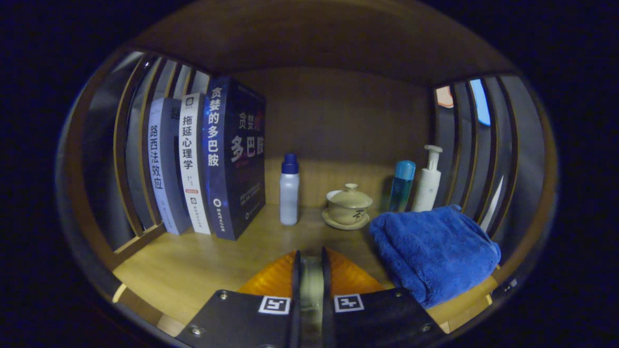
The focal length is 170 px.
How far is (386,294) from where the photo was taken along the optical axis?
0.056m

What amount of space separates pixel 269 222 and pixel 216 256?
0.132 metres

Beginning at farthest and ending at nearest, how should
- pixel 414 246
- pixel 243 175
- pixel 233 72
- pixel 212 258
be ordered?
1. pixel 233 72
2. pixel 243 175
3. pixel 212 258
4. pixel 414 246

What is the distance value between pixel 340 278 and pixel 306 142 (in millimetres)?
316

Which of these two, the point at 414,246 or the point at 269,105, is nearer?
the point at 414,246

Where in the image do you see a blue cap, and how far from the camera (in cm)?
[290,168], 28.3 cm

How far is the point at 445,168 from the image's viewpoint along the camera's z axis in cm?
29.1

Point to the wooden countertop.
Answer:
(197, 263)

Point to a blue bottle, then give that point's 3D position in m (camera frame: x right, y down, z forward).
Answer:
(402, 186), at (0.171, 0.023, 0.285)

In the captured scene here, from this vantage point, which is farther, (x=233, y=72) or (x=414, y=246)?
(x=233, y=72)

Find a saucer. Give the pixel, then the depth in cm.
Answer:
(343, 227), 27.4 cm

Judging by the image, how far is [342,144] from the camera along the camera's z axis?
1.182 ft

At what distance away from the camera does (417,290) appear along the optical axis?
0.320ft

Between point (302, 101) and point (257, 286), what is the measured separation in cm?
37.0

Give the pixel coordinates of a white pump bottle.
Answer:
(427, 182)

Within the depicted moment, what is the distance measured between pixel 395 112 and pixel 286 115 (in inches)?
9.63

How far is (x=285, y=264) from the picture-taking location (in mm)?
110

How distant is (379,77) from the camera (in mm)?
317

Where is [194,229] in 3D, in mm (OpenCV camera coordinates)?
(-201, 107, 234)

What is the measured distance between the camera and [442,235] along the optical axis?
0.521 feet

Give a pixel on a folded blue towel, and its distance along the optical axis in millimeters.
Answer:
[434, 249], 134 millimeters

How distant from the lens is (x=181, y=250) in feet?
0.569

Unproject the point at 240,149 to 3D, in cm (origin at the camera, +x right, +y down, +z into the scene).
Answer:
(-10.6, -4.6, 25.0)
